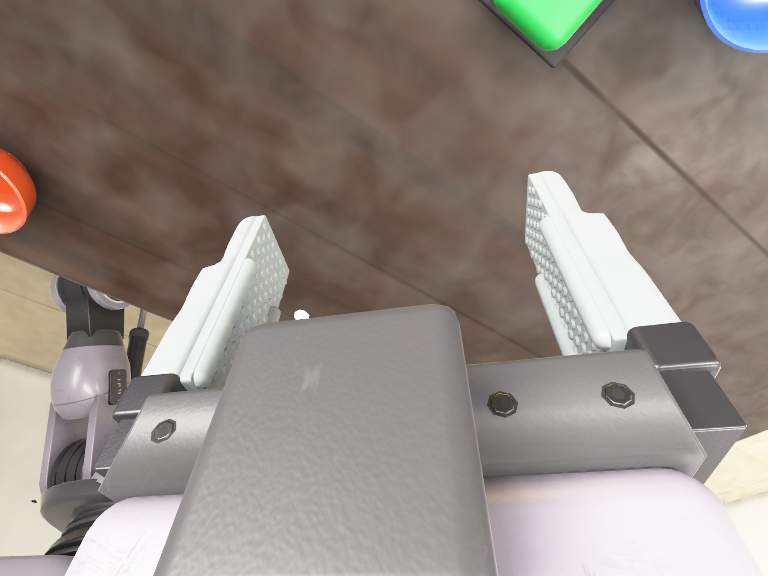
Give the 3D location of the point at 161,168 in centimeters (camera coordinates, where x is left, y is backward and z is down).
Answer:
(14.8, -27.3, -8.0)

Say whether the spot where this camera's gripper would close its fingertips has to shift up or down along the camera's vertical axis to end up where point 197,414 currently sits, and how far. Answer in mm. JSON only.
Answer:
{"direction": "down", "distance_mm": 47}

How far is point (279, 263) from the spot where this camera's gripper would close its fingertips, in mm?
48

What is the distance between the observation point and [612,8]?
0.209 meters

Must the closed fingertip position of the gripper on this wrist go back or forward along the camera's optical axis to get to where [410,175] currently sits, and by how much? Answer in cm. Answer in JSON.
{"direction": "forward", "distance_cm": 11.6}

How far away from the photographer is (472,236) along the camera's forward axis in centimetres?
30.3

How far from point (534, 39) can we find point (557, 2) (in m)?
0.017

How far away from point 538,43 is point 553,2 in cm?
1.8

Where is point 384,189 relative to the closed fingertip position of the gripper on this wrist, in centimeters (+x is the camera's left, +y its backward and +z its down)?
(0.5, -12.3, -4.4)

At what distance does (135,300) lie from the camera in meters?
0.356

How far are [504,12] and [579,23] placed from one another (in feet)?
0.117

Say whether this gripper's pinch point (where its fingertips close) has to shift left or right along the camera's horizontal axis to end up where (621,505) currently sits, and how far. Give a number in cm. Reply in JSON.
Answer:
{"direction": "right", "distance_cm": 2.6}

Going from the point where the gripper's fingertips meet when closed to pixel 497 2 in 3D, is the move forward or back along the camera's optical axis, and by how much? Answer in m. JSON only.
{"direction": "forward", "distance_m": 0.035}

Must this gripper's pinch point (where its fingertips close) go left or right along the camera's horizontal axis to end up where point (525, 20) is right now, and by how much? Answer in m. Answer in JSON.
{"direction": "right", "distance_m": 0.061}

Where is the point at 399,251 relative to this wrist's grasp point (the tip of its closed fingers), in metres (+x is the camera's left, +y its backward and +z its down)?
(-0.007, -0.157, -0.005)

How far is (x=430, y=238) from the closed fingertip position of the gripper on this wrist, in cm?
15.2

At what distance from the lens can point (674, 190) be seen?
27.4 centimetres

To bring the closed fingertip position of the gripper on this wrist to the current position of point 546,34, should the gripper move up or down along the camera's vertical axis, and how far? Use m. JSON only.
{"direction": "up", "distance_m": 0.097}

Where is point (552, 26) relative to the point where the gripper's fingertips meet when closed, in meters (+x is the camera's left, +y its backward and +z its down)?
(-0.074, -0.036, -0.099)

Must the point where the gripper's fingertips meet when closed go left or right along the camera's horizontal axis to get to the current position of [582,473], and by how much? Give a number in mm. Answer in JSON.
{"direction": "right", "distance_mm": 24}
